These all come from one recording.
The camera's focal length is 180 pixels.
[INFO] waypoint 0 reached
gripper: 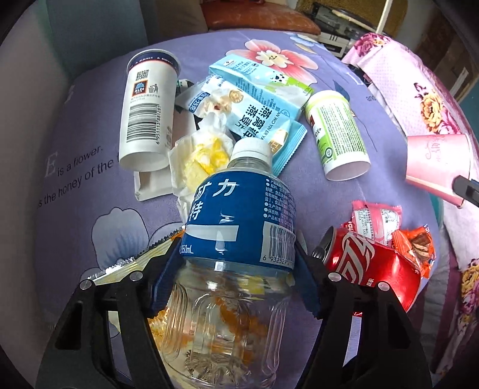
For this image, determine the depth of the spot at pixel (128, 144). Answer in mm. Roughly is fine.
110mm.

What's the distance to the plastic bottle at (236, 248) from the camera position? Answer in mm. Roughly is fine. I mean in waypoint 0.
Roughly 74mm.

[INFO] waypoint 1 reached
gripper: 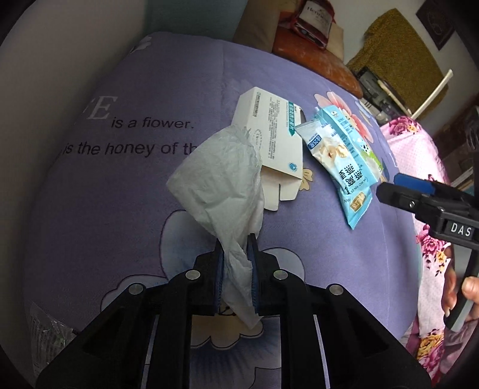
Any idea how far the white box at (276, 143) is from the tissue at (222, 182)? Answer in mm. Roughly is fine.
It's about 84mm.

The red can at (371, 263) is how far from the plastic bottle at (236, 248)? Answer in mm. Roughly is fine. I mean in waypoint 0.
Approximately 97mm.

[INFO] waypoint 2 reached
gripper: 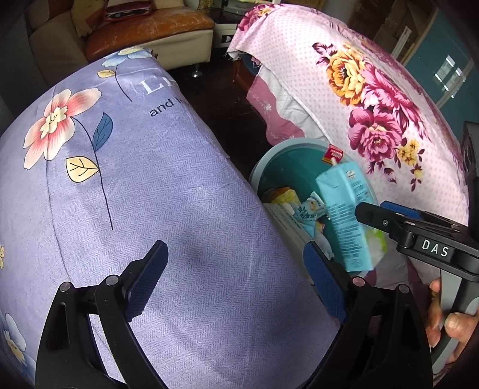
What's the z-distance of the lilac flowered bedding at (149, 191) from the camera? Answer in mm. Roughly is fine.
Its depth is about 145mm.

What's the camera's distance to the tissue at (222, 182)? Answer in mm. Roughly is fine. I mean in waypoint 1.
I'd say 102mm.

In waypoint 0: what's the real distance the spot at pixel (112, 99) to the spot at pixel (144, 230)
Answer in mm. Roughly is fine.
roughly 211mm

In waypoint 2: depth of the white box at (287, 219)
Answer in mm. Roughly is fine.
About 269mm.

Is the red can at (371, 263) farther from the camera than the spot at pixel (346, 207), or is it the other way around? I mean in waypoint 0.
the spot at pixel (346, 207)

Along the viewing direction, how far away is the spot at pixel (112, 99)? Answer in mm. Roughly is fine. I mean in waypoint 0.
205mm or so.

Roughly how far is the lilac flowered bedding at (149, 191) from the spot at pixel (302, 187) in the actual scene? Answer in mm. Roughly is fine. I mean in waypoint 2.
About 307mm apart.

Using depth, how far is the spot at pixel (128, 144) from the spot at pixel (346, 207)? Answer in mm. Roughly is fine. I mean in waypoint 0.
approx 202mm

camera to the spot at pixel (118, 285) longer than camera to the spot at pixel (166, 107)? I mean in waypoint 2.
No.

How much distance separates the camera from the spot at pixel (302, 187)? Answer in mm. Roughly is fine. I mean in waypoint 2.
365mm from the camera.

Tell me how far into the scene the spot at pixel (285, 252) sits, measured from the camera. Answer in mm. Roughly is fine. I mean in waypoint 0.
The camera is 83mm from the spot at pixel (285, 252).

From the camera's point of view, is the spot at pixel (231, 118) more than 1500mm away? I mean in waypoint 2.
No.

